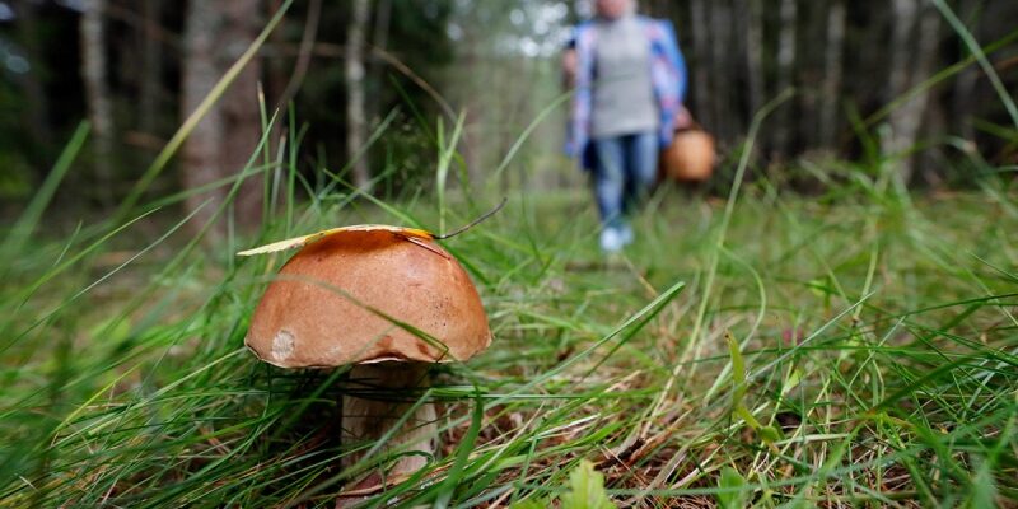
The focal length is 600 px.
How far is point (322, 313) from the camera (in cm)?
78.6
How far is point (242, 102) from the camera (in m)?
3.909
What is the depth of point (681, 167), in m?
3.728
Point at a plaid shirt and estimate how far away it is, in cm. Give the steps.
Position in the image: (659, 78)
Opposite edges: (569, 124), (677, 47)
Span in the image = √((677 − 569)² + (124 − 47)²) = 133 px
Physical span ≈ 74.9 cm
Depth = focal length × physical span / span in the image = 600 × 74.9 / 133 = 337.9 cm
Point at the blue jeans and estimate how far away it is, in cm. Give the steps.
Position in the image: (624, 173)
Opposite edges: (606, 227), (638, 132)
Span in the image = √((638 − 606)² + (227 − 132)²) = 100 px
Physical span ≈ 57.3 cm
Depth = focal length × physical span / span in the image = 600 × 57.3 / 100 = 343.8 cm
